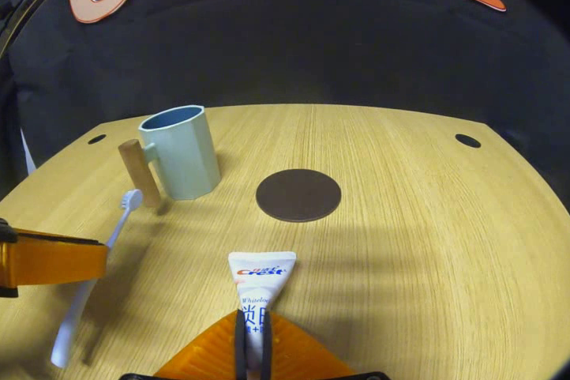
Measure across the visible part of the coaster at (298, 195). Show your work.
Physical size ≈ 9.5 cm
Edge pixels: (256, 195), (341, 195)
Size in pixels = 341 - 256 = 85 px
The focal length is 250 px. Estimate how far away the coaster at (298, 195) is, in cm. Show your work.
Distance = focal length * physical size / size in pixels = 250 * 9.5 / 85 = 27.9 cm
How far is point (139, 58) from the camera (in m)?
0.474
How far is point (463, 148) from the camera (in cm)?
31.1
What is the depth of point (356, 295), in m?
0.174
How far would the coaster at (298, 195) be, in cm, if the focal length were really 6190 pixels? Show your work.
Distance = focal length * physical size / size in pixels = 6190 * 9.5 / 85 = 691.8 cm
